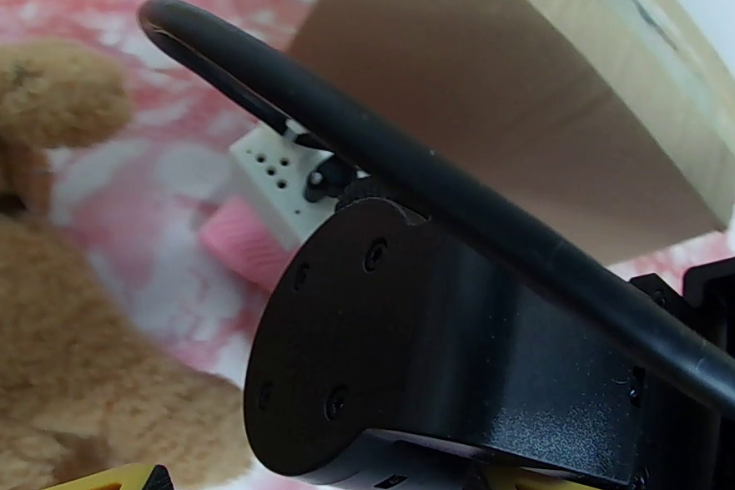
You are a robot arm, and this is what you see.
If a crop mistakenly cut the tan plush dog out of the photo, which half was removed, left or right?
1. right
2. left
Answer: 2
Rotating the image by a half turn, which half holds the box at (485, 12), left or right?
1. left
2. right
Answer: 1
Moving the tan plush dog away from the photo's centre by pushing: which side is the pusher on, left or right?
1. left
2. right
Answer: 2
